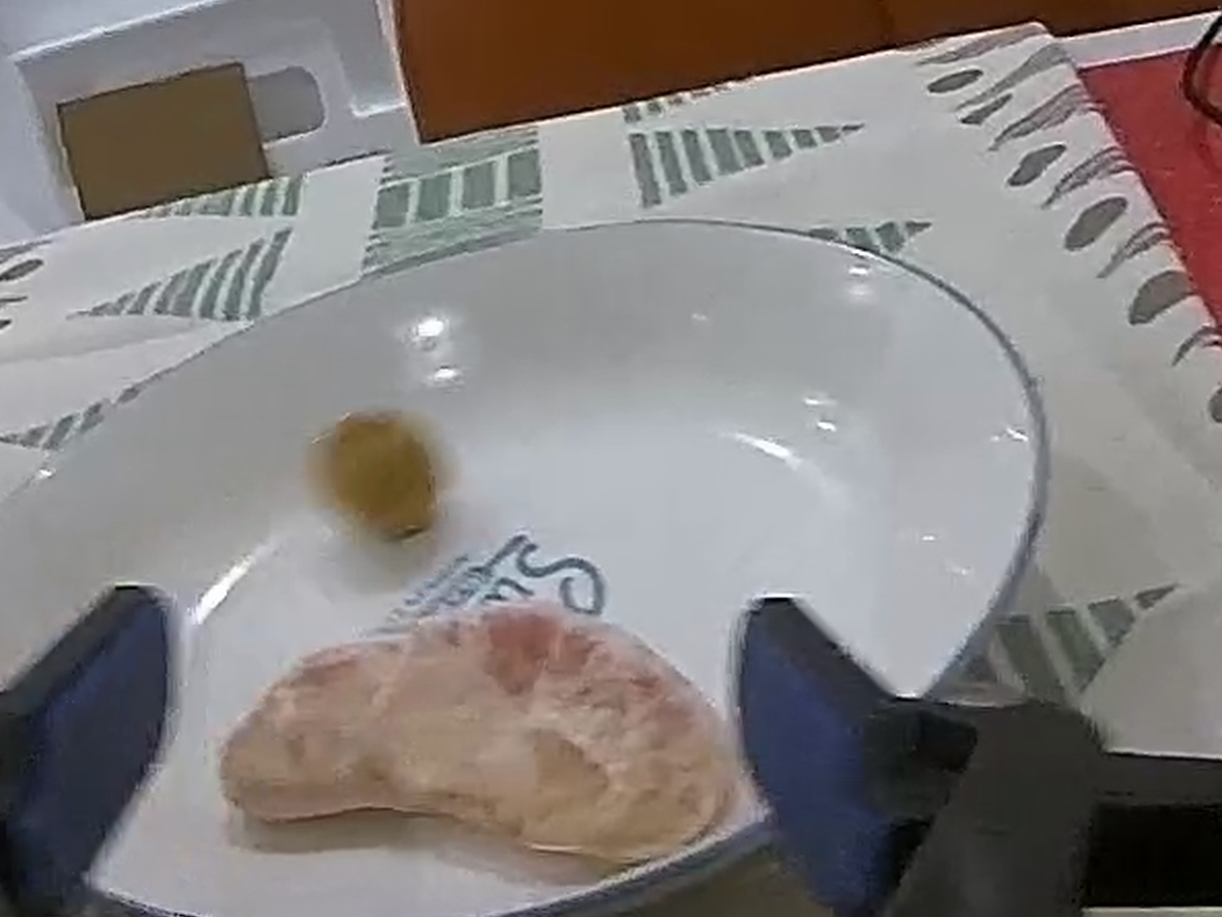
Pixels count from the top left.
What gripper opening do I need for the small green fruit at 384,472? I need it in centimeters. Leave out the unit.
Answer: 2.8
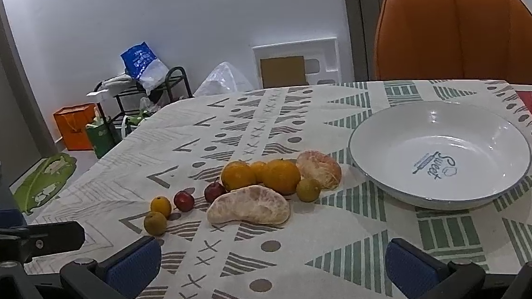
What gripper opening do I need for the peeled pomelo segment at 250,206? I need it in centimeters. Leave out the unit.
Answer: 4.0
